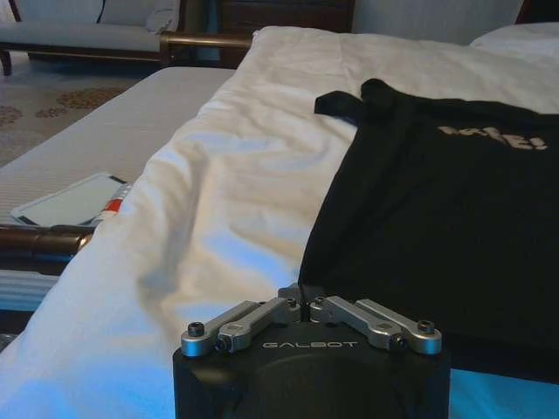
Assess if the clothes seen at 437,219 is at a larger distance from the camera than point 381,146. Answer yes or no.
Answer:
No
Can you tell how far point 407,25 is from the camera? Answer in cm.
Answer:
328.2 cm
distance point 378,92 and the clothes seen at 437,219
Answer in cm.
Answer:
36.6 cm
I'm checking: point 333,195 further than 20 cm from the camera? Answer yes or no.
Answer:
Yes
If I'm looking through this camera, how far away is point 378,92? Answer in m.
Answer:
0.639 m
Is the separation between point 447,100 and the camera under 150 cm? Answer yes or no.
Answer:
Yes
